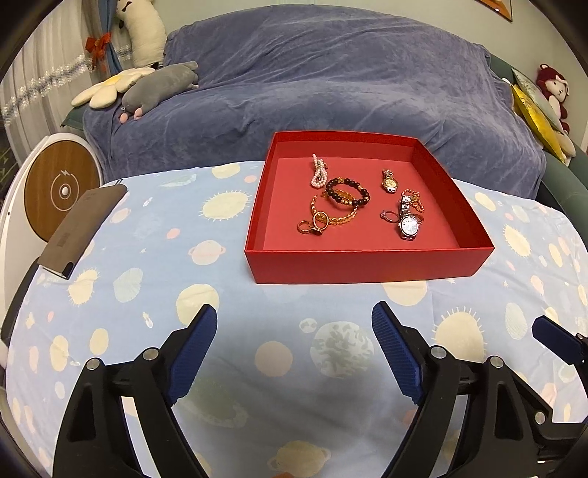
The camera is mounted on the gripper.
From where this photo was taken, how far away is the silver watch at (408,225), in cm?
24cm or so.
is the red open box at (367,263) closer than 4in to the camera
no
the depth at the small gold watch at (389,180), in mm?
The small gold watch at (389,180) sits about 297mm away.
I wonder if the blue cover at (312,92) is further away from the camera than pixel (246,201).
yes
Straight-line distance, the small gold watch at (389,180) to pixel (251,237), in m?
I'd say 0.22m.
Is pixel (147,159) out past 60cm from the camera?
yes
